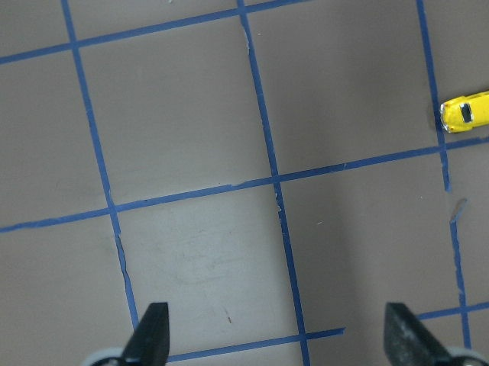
**Question:** How much further along its pointing direction must the tool tip go to reach the level of the car? Use a full sentence.
**Answer:** The forward offset of the car from the gripper's fingertips along the gripper's axis is 32.6 cm.

**Question:** up/down in my cam frame to face the car
Use a full sentence.
**Answer:** Aiming the end effector at the car requires, in the camera image, a move up.

**Question:** Give me the side offset to the car, measured from the fingertips. Use a full sentence.
**Answer:** I need to move sideways to line up with the car, and the move is 27.2 cm to the right.

